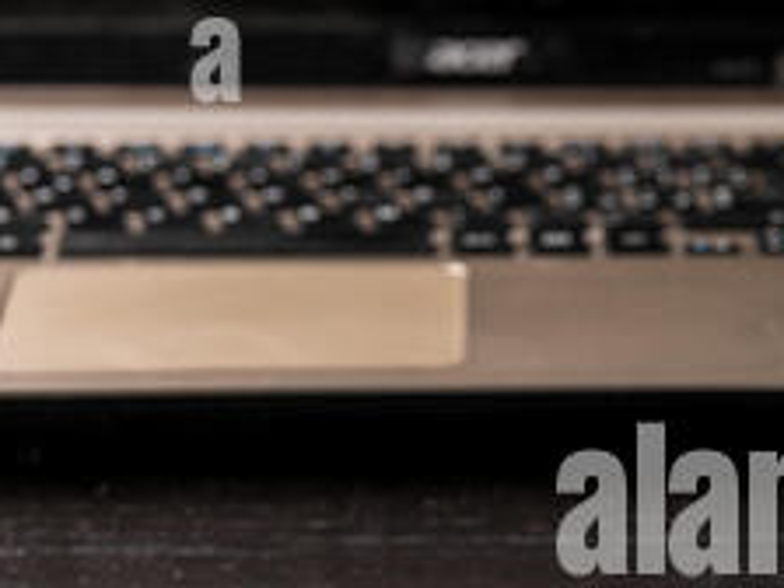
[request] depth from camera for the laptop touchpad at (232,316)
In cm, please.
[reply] 88.9 cm
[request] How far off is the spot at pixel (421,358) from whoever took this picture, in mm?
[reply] 873 mm
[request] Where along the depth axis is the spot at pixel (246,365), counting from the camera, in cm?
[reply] 86.7 cm
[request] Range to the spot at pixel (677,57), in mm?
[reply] 1062 mm
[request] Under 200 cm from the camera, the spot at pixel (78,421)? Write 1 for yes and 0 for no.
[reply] 1
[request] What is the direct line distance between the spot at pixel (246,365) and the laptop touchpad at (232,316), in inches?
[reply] 1.0 in
